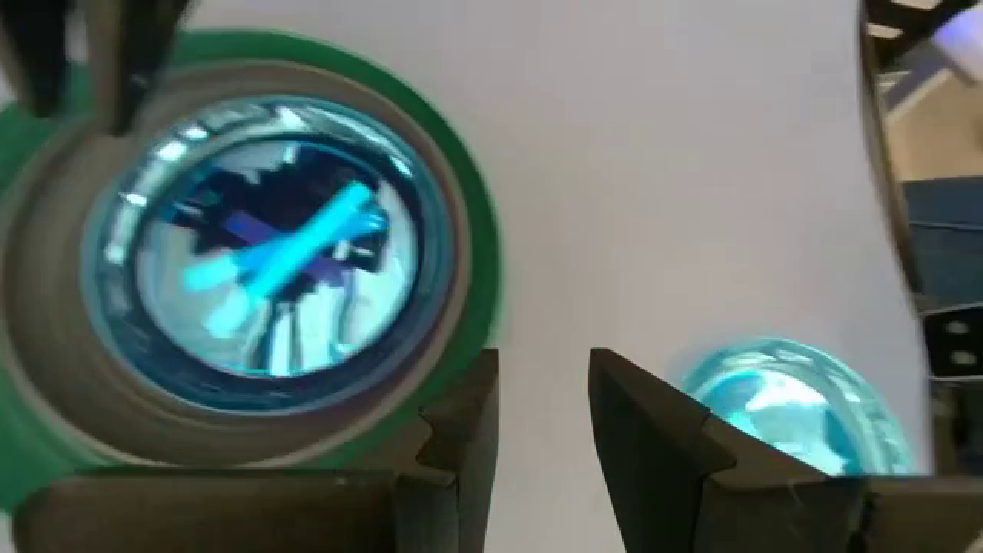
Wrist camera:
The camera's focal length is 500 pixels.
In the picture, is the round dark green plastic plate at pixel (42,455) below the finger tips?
yes
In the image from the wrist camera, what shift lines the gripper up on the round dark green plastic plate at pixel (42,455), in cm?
left: 18.7 centimetres and down: 7.4 centimetres
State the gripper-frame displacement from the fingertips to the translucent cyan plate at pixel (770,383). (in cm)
right: 15.2 centimetres, down: 10.2 centimetres and forward: 15.9 centimetres
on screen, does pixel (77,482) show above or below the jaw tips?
below
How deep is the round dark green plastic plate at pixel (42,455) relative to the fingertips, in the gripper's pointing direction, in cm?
approx. 5.9 centimetres
